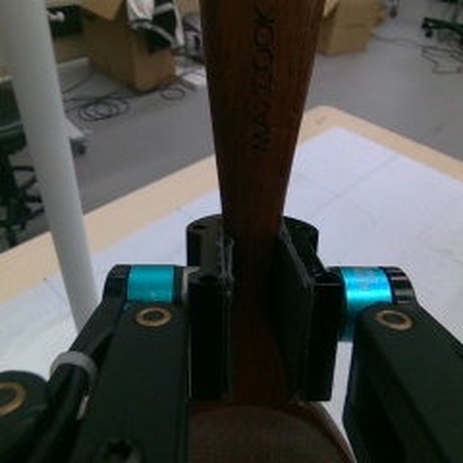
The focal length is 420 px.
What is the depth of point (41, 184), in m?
0.211
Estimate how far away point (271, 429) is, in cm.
9.8
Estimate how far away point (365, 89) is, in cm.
259.1
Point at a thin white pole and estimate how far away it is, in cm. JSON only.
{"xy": [45, 122], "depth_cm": 19.5}
